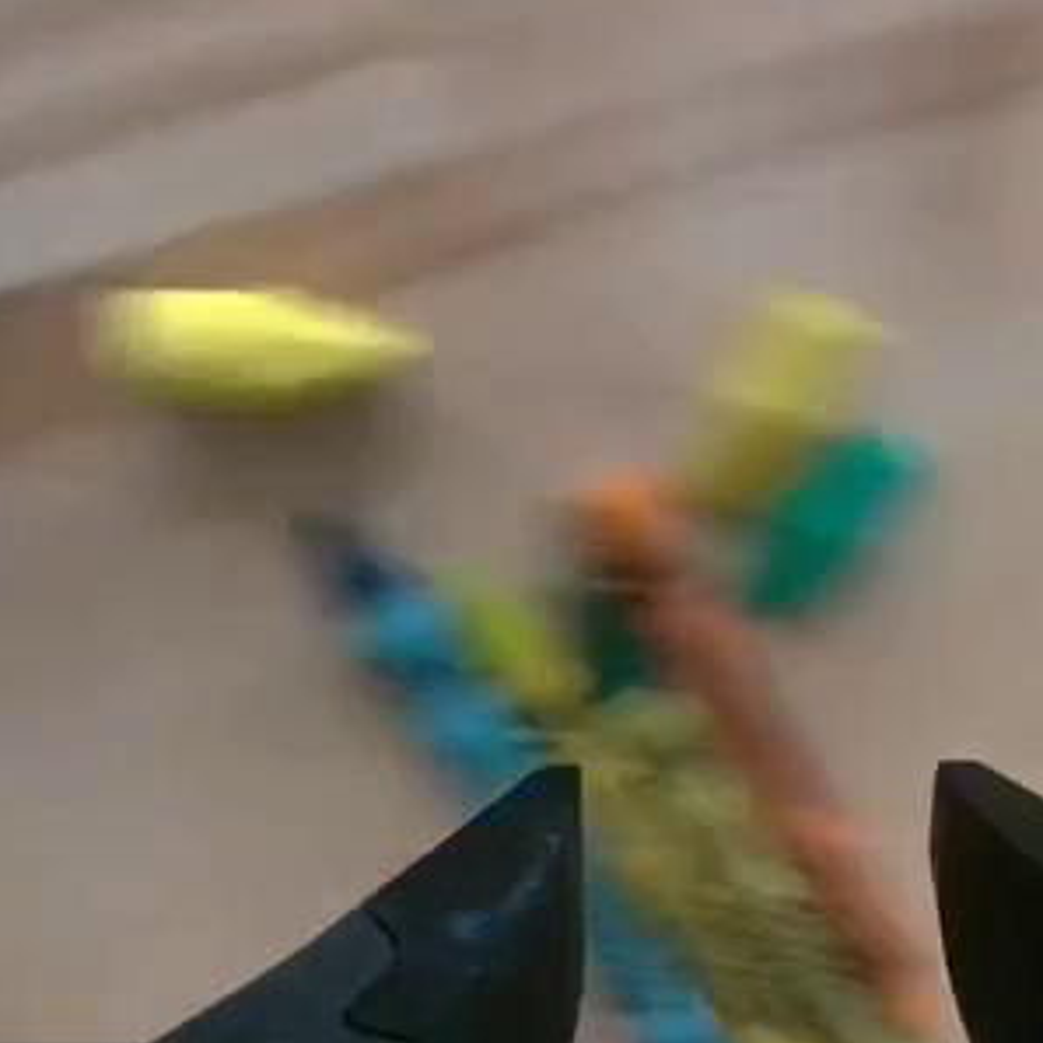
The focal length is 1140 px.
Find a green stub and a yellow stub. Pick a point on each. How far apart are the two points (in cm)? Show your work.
Green stub: at (831, 516), depth ~ 13.0 cm
Yellow stub: at (250, 344), depth ~ 10.8 cm
Gap in the image plane ~ 6.0 cm
Depth gap = 13.0 - 10.8 = 2.2 cm
Total distance = sqrt(gap in the image plane**2 + depth gap**2) = sqrt(6.0**2 + 2.2**2) = 6.4 cm
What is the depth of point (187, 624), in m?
0.118
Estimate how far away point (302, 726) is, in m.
0.125
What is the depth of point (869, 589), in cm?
13.8
